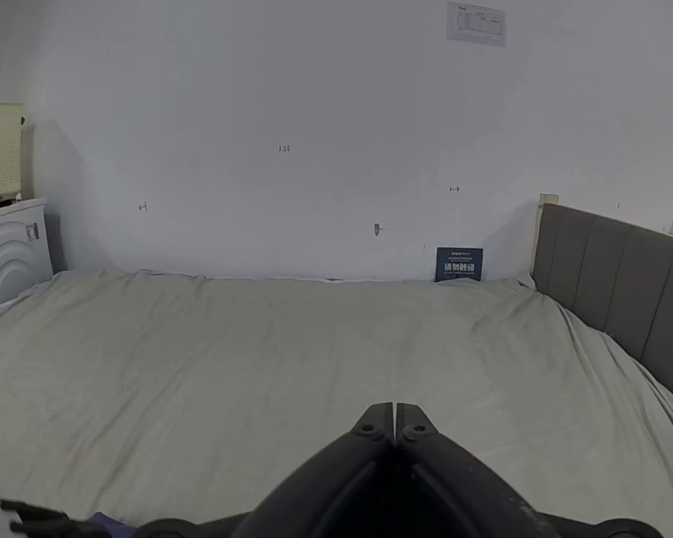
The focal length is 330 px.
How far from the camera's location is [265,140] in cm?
112.8

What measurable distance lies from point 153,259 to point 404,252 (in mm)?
1049

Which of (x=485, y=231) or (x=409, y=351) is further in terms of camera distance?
(x=485, y=231)

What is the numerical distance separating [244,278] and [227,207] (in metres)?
0.280

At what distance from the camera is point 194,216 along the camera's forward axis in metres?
1.241

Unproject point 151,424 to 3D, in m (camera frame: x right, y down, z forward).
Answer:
(-0.319, 0.253, 0.469)

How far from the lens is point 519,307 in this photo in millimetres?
827

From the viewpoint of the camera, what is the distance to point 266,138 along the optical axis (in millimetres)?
1125

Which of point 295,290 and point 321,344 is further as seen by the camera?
point 295,290

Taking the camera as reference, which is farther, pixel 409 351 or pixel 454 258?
pixel 454 258

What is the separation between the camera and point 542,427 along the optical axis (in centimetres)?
40.9

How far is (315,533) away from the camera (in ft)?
0.168

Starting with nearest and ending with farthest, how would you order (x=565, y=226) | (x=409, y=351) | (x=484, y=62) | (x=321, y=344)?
(x=409, y=351) < (x=321, y=344) < (x=565, y=226) < (x=484, y=62)

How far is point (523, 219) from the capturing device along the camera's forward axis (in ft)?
3.551

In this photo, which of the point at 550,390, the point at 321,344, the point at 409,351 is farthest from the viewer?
the point at 321,344

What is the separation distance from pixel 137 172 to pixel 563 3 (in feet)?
6.094

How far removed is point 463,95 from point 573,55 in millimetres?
515

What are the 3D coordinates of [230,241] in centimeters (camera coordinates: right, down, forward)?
(-41.2, -10.2, 124.8)

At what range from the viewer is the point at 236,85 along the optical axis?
3.550ft

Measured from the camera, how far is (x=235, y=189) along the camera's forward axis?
1.191 metres

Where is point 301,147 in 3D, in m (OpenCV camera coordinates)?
(-0.132, -0.424, 1.119)

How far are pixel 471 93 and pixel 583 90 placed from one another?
1.556 ft

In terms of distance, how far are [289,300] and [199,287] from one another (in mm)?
346
